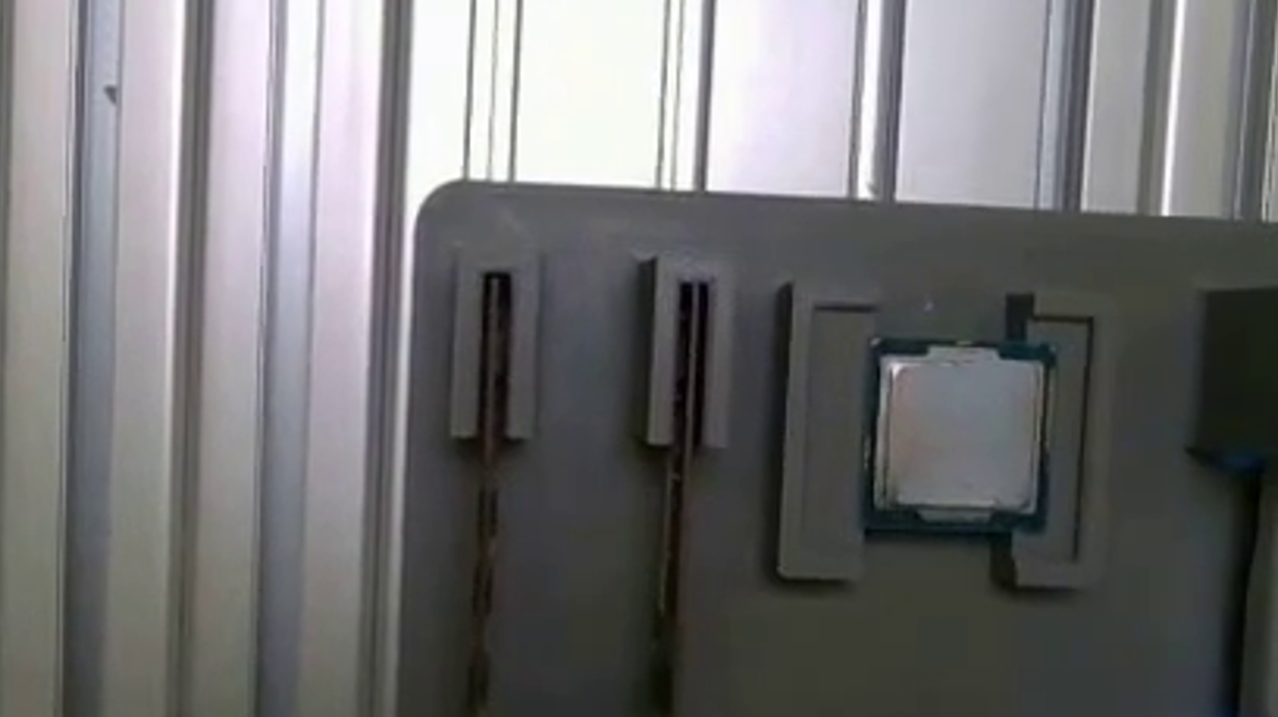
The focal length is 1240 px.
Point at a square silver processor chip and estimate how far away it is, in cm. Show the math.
Location: (960, 424)
Edge pixels: (956, 528), (963, 347)
Span in pixels = sqrt((963 - 956)**2 + (528 - 347)**2) = 181 px
True span ~ 3.5 cm
Distance from the camera = focal length * true span / span in pixels = 1240 * 3.5 / 181 = 24.0 cm
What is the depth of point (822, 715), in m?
0.251
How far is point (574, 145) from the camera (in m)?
0.249
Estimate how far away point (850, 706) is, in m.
0.251
